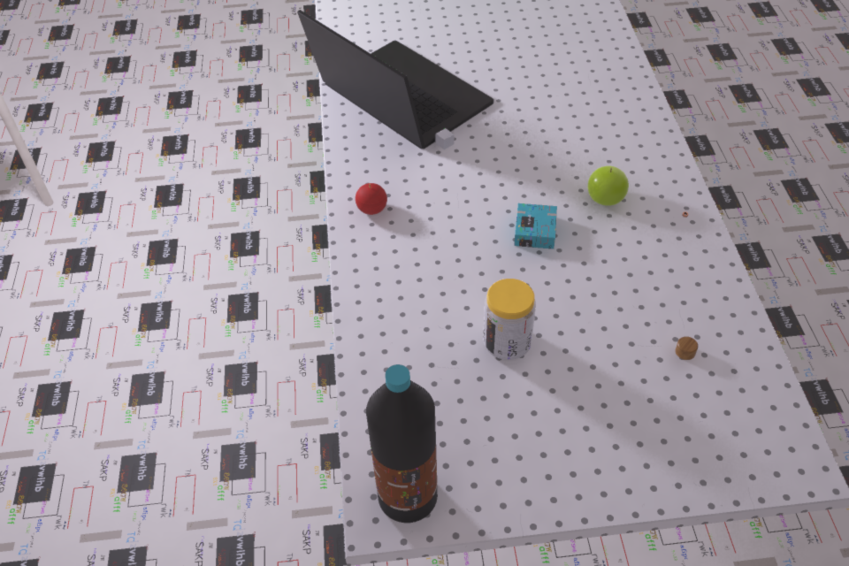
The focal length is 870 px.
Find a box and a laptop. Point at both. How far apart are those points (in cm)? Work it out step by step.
Box: at (535, 225), depth: about 159.1 cm
Laptop: at (391, 87), depth: about 167.7 cm
Gap in the image plane: about 38.1 cm
Depth gap = 167.7 - 159.1 = 8.6 cm
Total distance = sqrt(gap in the image plane^2 + depth gap^2) = sqrt(38.1^2 + 8.6^2) = 39.1 cm
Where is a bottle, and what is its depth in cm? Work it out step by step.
Location: (403, 447)
Opposite edges: (370, 445), (435, 442)
Span in the image = sqrt((435 - 370)^2 + (445 - 442)^2) = 65 px
Actual span: about 8.4 cm
Distance = focal length * actual span / span in the image = 870 * 8.4 / 65 = 112.4 cm
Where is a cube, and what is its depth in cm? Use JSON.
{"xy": [445, 139], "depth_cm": 176.0}
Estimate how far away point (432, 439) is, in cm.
112.4
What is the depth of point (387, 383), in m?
1.04
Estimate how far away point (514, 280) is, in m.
1.39
